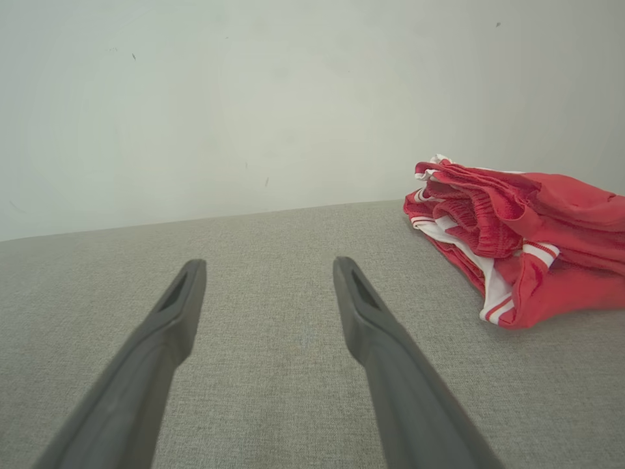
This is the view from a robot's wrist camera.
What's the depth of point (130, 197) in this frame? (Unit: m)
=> I'd estimate 0.627 m.
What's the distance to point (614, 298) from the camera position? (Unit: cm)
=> Roughly 22.4 cm.
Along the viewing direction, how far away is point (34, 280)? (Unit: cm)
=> About 33.6 cm.
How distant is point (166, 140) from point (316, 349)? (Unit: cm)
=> Around 52.2 cm.
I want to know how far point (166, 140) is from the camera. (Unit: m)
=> I'd say 0.582 m.
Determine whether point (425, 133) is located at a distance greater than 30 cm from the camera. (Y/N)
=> Y
